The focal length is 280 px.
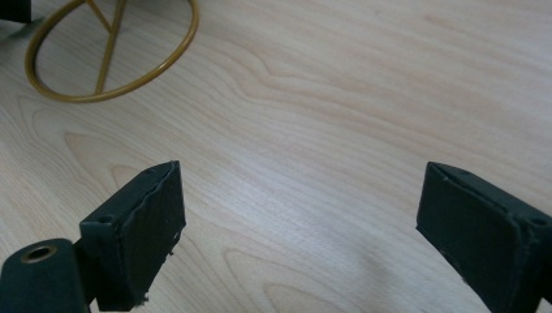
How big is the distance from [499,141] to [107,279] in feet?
0.665

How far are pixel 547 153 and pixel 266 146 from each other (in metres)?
0.163

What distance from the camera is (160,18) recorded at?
0.263m

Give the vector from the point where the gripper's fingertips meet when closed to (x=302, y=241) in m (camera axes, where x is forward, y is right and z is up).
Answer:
(0.044, 0.006, -0.041)

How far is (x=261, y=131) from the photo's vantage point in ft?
0.631

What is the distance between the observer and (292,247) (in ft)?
0.513

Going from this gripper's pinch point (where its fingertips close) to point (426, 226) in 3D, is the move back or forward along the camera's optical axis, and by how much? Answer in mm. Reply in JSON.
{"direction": "back", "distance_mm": 23}

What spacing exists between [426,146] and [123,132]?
0.679ft

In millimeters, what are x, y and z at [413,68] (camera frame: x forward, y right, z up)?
(199, 98, 62)

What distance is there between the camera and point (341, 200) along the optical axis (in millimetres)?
164

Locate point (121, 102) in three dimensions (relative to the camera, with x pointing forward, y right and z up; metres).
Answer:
(0.220, -0.120, 0.042)

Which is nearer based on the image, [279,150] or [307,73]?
[279,150]

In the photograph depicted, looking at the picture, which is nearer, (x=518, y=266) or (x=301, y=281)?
(x=518, y=266)

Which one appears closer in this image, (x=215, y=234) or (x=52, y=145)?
(x=215, y=234)

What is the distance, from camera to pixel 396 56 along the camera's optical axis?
0.676ft

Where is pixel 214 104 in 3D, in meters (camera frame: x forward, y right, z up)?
(0.207, -0.045, 0.037)

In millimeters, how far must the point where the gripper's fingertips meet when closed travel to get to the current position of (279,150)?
72

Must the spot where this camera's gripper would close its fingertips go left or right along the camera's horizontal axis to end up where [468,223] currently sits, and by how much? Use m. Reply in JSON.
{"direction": "right", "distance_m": 0.041}

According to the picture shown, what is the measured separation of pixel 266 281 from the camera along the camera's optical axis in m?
0.150

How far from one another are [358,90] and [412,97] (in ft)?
0.115

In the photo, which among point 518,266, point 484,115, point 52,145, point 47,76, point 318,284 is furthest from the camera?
point 47,76

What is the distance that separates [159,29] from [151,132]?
0.366 feet

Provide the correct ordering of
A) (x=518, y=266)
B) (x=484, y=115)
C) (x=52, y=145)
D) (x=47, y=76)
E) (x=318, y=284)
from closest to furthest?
(x=518, y=266)
(x=318, y=284)
(x=484, y=115)
(x=52, y=145)
(x=47, y=76)

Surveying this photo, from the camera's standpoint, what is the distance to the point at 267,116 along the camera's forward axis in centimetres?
19.7

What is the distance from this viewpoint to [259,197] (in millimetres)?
171

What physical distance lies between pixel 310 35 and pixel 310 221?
0.149 metres

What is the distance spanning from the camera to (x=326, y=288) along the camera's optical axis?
0.475 ft
